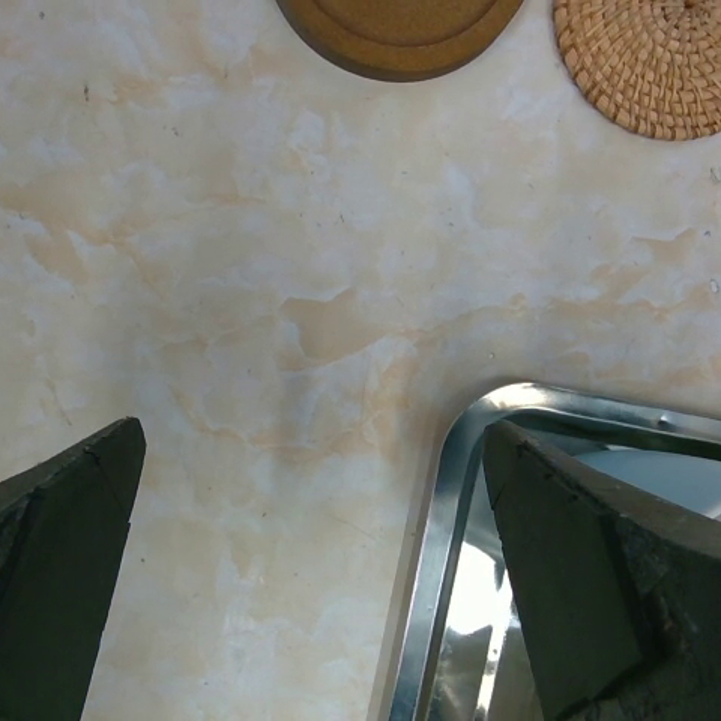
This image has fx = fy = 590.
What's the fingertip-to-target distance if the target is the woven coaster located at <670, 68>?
approx. 22.3 cm

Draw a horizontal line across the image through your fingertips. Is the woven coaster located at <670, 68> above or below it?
above

